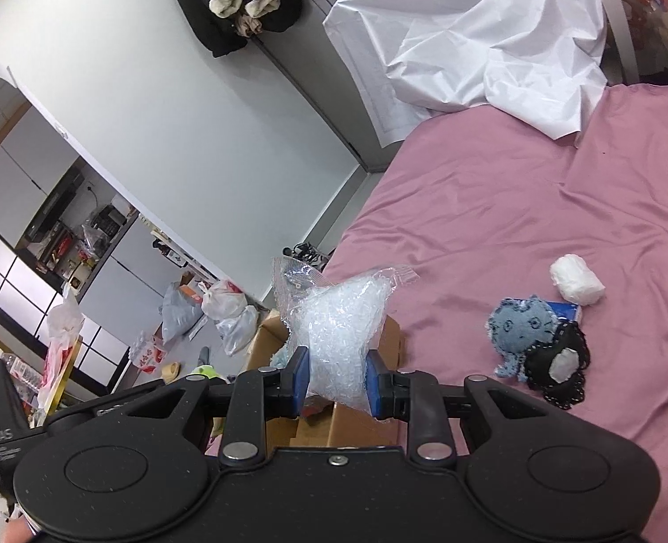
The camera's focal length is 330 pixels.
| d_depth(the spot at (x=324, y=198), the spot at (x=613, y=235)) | 1426 millimeters |
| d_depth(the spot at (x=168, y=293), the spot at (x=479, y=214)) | 1735 millimeters |
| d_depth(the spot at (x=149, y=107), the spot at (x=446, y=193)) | 626 millimeters |
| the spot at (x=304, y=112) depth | 1540 millimeters |
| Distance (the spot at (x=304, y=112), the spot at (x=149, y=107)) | 769 millimeters |
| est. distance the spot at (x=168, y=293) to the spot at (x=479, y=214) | 2215 millimeters |
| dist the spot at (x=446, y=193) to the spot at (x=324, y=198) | 1241 millimeters |
